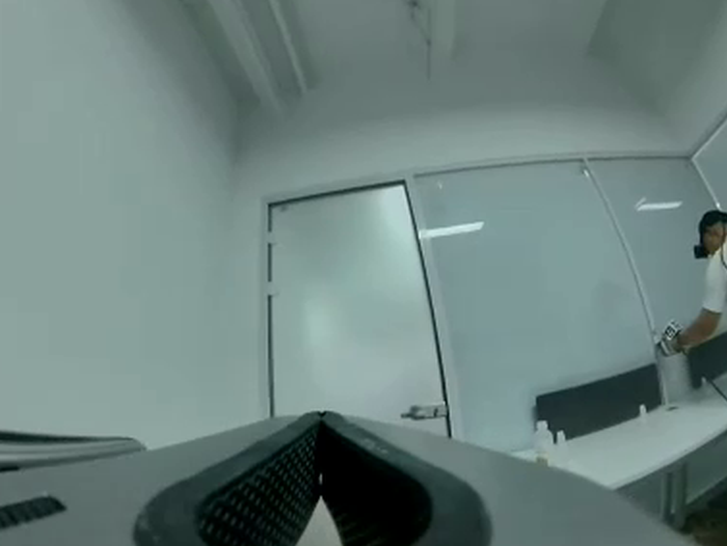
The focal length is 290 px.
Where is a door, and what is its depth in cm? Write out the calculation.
Location: (344, 323)
Endpoints: (269, 316), (430, 307)
Apparent size = √((430 - 269)² + (316 - 307)²) = 161 px
Real size ≈ 85.7 cm
Depth = focal length · real size / apparent size = 290 · 85.7 / 161 = 154.4 cm
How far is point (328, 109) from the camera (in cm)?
199.8
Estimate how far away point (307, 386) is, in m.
1.41
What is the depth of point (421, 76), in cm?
195.6
